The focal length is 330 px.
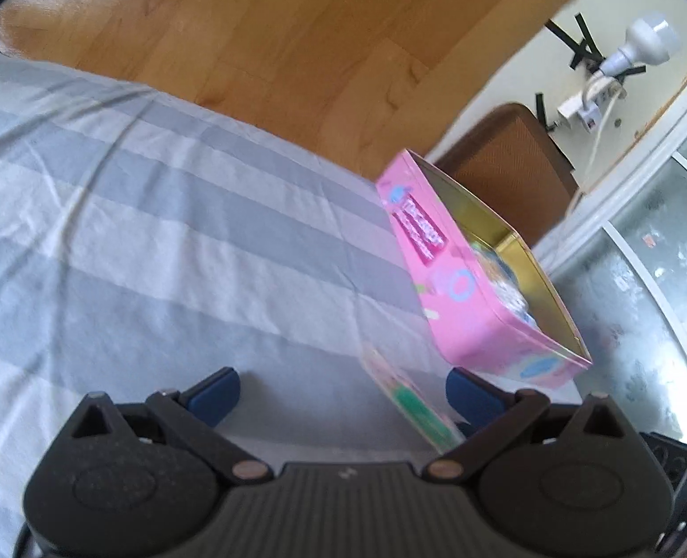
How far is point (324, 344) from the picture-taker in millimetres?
194

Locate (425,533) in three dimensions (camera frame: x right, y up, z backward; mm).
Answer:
(13, -41, -40)

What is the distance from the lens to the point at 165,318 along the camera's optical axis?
0.465ft

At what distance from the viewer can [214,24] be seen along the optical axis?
0.964 feet

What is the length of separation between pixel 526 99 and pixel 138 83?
0.557 meters

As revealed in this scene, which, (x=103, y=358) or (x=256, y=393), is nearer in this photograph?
(x=103, y=358)

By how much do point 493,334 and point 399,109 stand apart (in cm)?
35.1

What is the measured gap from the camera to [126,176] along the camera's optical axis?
7.02 inches

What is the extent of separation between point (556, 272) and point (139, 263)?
765 mm

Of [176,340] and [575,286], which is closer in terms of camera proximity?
[176,340]

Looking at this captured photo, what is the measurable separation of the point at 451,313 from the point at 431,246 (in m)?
0.075

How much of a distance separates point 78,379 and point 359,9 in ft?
1.487

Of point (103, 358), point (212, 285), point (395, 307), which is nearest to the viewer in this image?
point (103, 358)

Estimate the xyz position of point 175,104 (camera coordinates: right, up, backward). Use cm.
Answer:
(-17.8, 18.7, -28.3)

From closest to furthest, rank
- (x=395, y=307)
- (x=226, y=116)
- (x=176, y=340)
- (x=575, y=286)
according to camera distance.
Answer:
(x=176, y=340), (x=395, y=307), (x=226, y=116), (x=575, y=286)

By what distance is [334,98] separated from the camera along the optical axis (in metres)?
0.406

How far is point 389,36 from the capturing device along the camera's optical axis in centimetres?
34.4

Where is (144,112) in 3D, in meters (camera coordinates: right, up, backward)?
(-0.186, 0.158, -0.239)

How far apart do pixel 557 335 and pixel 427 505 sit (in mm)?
493

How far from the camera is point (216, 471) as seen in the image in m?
0.058

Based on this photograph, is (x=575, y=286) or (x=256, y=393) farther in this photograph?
(x=575, y=286)

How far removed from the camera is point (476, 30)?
0.337 meters

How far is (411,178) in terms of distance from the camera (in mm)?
372
